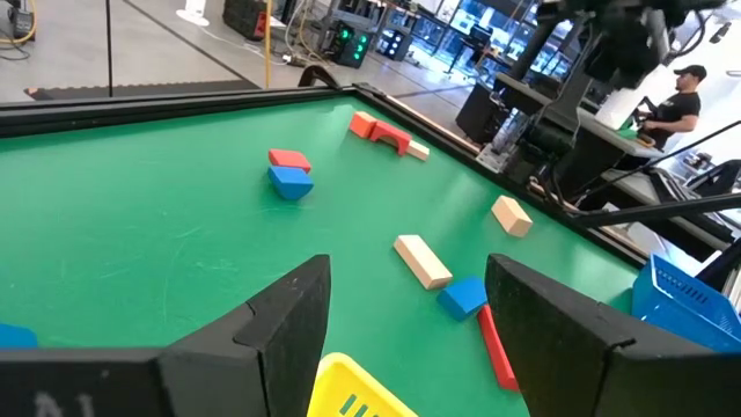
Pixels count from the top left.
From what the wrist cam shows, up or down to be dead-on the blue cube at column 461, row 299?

Down.

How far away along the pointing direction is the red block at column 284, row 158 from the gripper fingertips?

30 cm.

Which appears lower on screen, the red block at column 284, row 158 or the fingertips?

The fingertips.

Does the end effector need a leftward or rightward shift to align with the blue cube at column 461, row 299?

Right.

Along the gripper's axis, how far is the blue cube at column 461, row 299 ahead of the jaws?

20 cm.

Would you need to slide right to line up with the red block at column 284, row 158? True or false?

False.

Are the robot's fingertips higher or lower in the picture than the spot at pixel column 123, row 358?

Higher.

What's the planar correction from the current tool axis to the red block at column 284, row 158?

11 cm left, then 3 cm down.

